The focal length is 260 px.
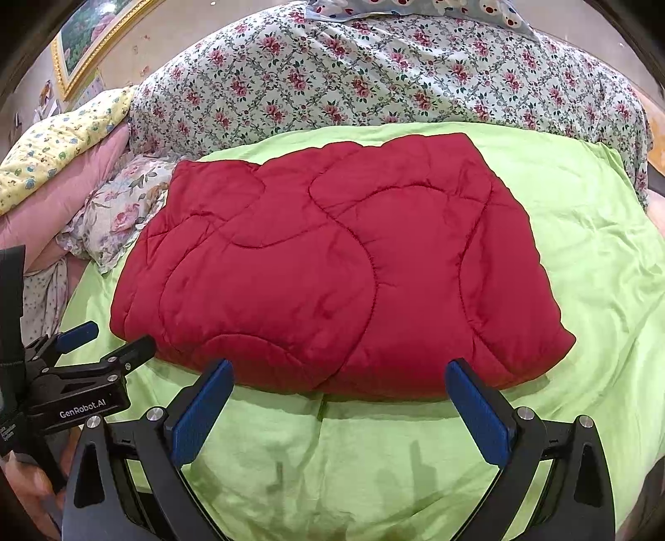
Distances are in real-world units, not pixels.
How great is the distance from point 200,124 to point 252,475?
76.4 centimetres

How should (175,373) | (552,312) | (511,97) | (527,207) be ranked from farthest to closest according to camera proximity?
(511,97)
(527,207)
(175,373)
(552,312)

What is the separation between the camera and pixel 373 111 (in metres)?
0.496

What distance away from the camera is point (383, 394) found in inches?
6.79

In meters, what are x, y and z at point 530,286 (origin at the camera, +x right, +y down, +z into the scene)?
(0.136, 0.001, 0.142)

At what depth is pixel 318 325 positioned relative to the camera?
0.167m

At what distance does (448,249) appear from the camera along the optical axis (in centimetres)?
17.7

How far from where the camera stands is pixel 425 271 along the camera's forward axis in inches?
6.66

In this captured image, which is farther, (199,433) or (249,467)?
(249,467)

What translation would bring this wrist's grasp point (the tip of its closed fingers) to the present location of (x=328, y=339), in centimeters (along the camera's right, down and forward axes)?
(-0.6, -0.1, 3.5)

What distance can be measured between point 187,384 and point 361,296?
0.228 meters

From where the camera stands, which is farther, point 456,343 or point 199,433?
point 456,343

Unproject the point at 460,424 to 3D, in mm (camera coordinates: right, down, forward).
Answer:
(95, 107, 159)

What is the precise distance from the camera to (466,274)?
16.7 centimetres

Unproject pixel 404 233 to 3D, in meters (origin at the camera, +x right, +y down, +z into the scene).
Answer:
(0.051, -0.039, 0.185)

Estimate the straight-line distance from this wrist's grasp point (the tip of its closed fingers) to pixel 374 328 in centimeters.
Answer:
4.0

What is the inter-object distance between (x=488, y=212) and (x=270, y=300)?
19.5cm

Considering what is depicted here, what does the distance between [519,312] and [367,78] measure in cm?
55.1

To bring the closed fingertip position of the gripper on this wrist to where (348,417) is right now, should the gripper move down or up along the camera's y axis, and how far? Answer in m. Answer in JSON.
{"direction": "down", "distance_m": 0.077}

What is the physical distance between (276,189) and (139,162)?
2.127 feet

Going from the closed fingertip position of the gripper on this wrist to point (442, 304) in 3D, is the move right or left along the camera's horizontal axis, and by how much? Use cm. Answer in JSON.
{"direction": "right", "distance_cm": 6.8}

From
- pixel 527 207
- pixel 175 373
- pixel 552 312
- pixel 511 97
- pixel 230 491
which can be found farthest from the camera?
pixel 511 97

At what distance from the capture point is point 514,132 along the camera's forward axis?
1.349 ft

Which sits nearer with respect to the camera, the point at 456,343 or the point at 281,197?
the point at 456,343

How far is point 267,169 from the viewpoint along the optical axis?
310mm

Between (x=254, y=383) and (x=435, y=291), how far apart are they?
0.532ft

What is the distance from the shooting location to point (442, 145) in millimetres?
245
